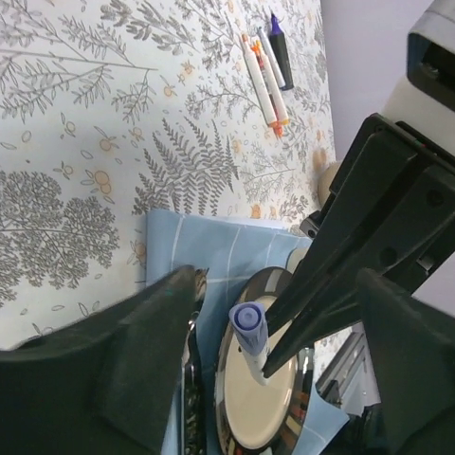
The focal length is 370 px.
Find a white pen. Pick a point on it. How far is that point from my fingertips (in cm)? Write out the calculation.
Where the fingertips would meet: at (275, 276), depth ~ 14.9 cm
White pen: at (253, 66), depth ~ 44.3 cm
Ahead = object depth - fingertip depth = 44.3 - 14.9 = 29.4 cm
Right of the fingertips ~ -2.9 cm
Down from the fingertips ~ -21.4 cm
Total distance = sqrt(ahead**2 + right**2 + down**2) = sqrt(29.4**2 + (-2.9)**2 + (-21.4)**2) = 36.5 cm
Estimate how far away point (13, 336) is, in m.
0.200
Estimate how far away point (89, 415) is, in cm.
6.6
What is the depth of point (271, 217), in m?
0.478
